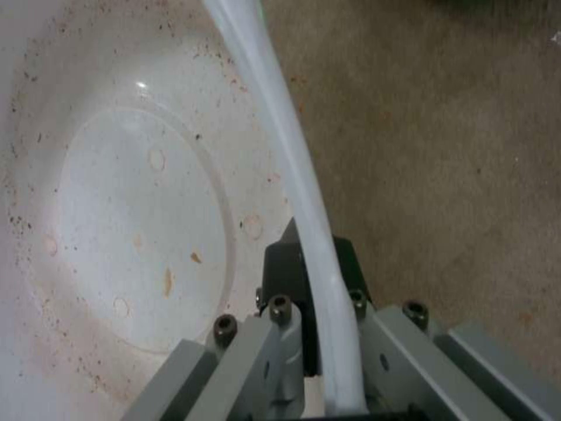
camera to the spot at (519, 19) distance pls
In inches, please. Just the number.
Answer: 21.6
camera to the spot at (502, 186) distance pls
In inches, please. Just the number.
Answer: 23.2
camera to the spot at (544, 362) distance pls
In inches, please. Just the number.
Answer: 23.0
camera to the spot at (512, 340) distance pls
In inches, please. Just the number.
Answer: 23.4
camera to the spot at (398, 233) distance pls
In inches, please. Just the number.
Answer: 26.0
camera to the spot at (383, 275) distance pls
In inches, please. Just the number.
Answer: 26.6
